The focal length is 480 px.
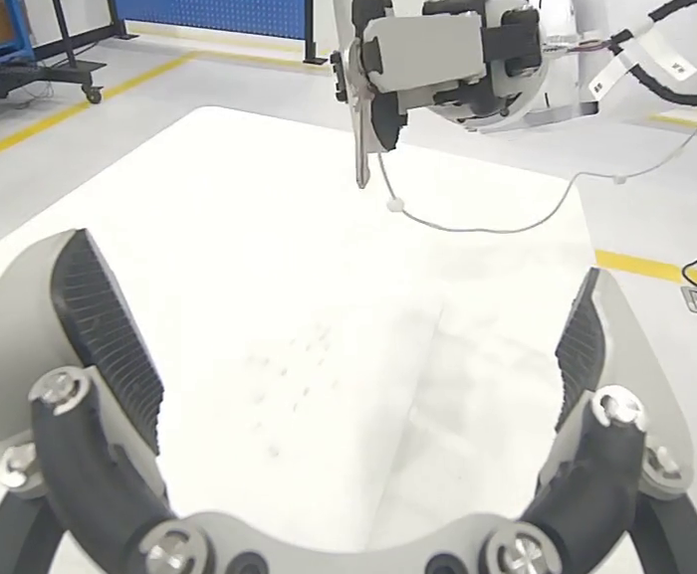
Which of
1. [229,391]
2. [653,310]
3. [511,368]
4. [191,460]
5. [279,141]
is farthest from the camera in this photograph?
[653,310]

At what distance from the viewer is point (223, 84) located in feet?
9.076

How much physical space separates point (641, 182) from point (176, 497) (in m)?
2.467

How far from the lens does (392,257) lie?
0.495 metres

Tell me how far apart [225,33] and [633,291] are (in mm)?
3144

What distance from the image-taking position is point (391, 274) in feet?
1.549

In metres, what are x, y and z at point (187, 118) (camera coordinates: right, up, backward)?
(-0.244, 0.254, -0.701)

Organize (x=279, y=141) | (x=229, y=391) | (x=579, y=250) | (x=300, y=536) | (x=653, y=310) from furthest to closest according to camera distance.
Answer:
(x=653, y=310) → (x=279, y=141) → (x=579, y=250) → (x=229, y=391) → (x=300, y=536)

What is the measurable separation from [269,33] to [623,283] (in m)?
2.799

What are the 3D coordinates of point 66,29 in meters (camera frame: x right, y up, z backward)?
(-1.726, 1.564, -2.727)

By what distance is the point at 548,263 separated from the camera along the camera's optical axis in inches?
20.45

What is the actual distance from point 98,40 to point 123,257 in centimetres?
361.3

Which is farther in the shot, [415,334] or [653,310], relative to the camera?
[653,310]

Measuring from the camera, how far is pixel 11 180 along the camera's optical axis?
1.867 m

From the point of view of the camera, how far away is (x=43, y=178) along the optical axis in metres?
1.890

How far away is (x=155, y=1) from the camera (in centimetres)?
318.6

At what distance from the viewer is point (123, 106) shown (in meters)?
2.432

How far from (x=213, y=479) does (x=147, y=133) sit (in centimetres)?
226.8

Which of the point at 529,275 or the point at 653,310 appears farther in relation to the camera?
the point at 653,310

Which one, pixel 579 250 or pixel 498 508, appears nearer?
pixel 498 508

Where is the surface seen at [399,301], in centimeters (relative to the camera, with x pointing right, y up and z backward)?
(4.8, -1.4, -44.5)

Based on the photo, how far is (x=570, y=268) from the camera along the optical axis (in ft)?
1.693

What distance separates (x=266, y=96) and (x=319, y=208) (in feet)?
7.798
